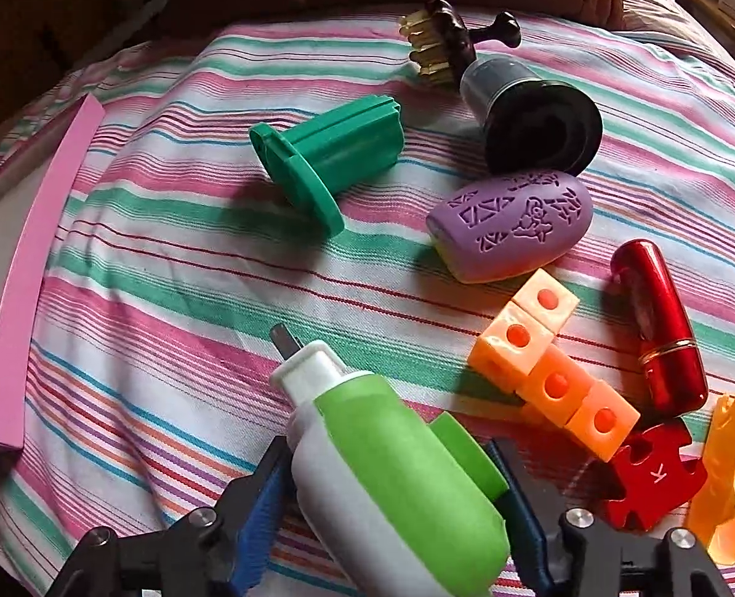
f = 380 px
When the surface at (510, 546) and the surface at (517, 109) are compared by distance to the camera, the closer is the surface at (510, 546).
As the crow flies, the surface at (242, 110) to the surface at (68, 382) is 18.2 cm.
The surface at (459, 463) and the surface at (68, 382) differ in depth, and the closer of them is the surface at (459, 463).
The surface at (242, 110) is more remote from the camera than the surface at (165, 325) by 6.5 cm.
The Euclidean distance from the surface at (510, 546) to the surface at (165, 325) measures 14.9 cm.
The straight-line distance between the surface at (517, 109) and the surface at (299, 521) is 17.3 cm.
